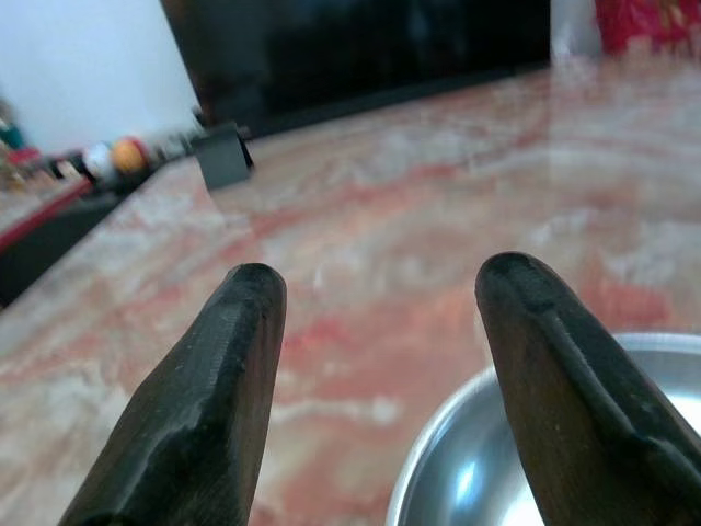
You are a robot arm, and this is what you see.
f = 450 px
What's the distance to the spot at pixel x=261, y=308 from the camera position? Report lengths in meters. Return JSON.
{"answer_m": 0.081}
From where this photo was taken, how far away is the spot at pixel x=513, y=213? Report lengths in meters. Return JSON.
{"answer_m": 0.378}
distance from the spot at pixel x=538, y=218 to the spot at pixel x=320, y=401? Report lengths in meters. Return JSON.
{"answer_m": 0.232}
Checking: how far is the spot at pixel x=320, y=401 from my camera right now? Report lengths in meters. Return JSON.
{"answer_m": 0.251}
Who's farther from the camera here, the spot at pixel x=345, y=489 or the spot at pixel x=264, y=274? Return JSON.
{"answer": "spot at pixel x=345, y=489"}
From the camera's viewpoint, is the spot at pixel x=440, y=209 closer in than the spot at pixel x=538, y=218? Return JSON.
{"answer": false}
What's the distance between the spot at pixel x=513, y=213 and the spot at pixel x=345, y=489? Report lengths in meters. Return JSON.
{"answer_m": 0.267}
